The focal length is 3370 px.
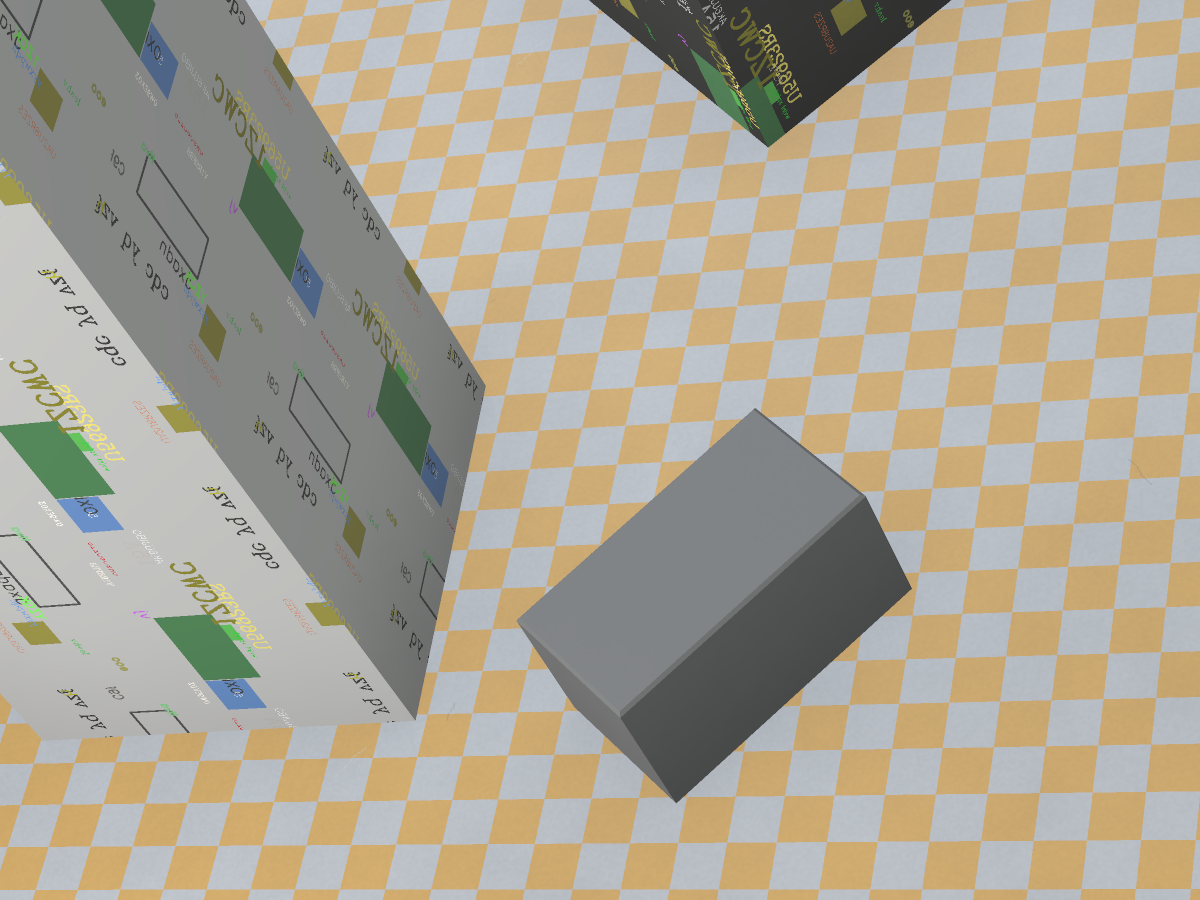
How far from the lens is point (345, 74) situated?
2.214 ft

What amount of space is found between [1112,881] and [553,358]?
156 mm

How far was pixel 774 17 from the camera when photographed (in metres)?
0.604

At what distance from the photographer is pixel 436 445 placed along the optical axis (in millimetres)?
589

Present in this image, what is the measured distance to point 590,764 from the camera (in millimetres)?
555

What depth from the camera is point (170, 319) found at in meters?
0.502

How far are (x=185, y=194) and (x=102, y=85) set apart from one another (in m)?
0.027

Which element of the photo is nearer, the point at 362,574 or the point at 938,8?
the point at 362,574

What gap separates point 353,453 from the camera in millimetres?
557

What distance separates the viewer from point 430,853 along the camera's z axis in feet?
1.823

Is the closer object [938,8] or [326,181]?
[326,181]

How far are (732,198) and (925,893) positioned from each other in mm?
154

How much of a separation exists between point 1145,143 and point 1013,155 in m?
0.024

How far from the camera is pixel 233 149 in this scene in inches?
20.70

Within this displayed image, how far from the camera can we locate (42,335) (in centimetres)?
49.4

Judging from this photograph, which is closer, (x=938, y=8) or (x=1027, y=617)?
(x=1027, y=617)

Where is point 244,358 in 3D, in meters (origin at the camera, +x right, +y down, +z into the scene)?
(-0.055, -0.014, 0.524)

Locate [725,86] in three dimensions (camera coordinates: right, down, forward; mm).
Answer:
(23, -67, 617)

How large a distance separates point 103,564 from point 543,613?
0.072m

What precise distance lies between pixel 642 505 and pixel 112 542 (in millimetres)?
96

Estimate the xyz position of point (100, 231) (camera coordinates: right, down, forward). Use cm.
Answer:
(-7.2, -3.1, 48.5)
